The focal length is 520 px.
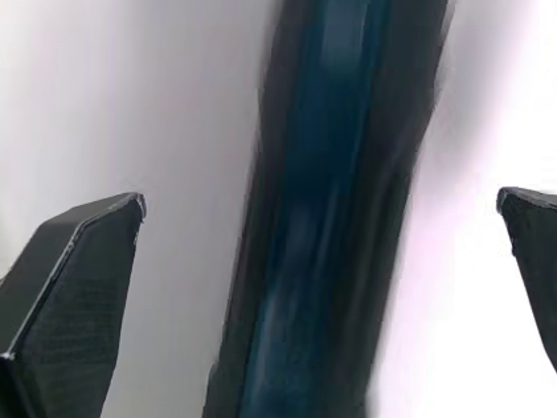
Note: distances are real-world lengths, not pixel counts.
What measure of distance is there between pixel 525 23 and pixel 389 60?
52 mm

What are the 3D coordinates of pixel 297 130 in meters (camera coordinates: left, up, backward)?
(-0.004, 0.016, -0.103)

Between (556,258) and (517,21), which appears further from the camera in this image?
(517,21)

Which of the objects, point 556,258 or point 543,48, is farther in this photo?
point 543,48

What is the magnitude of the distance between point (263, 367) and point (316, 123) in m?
0.050

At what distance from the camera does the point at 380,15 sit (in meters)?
0.101

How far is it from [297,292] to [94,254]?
0.136 ft

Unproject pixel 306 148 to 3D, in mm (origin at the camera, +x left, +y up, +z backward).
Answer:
(-6, 12, -103)

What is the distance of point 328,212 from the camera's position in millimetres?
104

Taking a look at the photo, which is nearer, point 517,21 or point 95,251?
point 95,251

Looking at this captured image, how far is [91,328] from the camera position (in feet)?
0.252

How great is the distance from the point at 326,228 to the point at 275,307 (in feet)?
0.061

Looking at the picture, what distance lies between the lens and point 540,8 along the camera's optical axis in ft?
0.422

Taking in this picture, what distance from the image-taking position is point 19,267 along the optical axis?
0.069 m

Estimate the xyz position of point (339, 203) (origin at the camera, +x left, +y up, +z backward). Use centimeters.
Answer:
(-1.2, 0.1, -10.4)

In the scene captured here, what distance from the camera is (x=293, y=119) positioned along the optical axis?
4.07 inches

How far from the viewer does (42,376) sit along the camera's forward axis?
0.213 feet

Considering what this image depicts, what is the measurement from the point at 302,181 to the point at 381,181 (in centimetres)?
1.7

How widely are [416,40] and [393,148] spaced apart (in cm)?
2.4

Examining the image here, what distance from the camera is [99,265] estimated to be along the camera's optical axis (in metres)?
0.080

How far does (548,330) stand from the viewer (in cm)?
8.6
